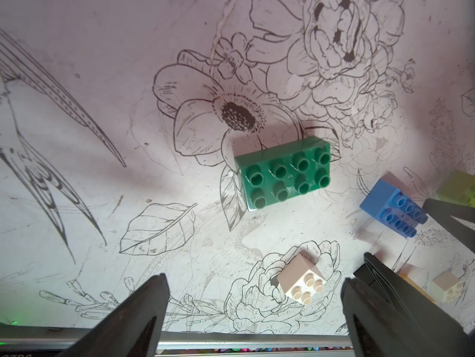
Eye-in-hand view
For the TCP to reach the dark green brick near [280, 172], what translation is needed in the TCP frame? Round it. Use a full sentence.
I can touch the dark green brick near [280, 172] with my fingertips by moving 1 centimeter right, 3 centimeters up and 5 centimeters forward.
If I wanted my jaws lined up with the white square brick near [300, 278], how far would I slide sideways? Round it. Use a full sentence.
To line the gripper up with the white square brick near [300, 278], it needs to move 4 centimeters right.
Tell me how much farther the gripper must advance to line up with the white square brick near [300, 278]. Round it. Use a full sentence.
The axial distance from the jaws to the white square brick near [300, 278] is 6 centimeters.
